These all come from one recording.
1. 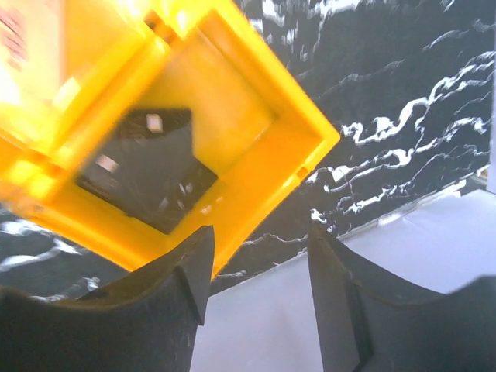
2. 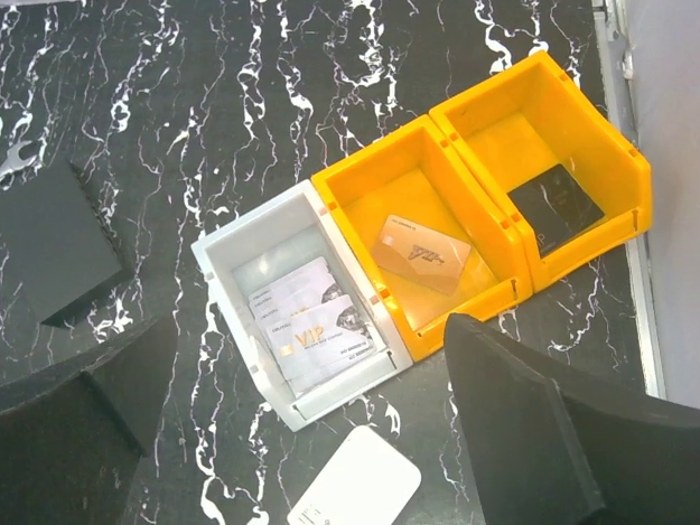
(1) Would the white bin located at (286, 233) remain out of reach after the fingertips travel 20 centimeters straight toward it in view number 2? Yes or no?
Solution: yes
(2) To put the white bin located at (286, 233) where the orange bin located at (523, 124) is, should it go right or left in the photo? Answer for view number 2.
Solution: right
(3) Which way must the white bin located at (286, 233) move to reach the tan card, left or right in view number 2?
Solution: right
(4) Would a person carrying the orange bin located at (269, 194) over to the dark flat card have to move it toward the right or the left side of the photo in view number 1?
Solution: left
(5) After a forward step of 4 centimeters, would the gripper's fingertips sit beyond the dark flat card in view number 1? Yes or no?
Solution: no
